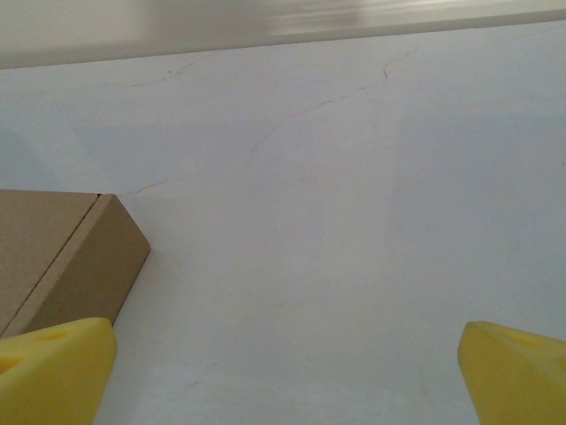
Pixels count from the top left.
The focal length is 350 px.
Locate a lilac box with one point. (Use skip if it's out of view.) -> skip
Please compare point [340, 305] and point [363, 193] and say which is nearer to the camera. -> point [340, 305]
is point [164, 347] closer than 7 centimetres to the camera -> no
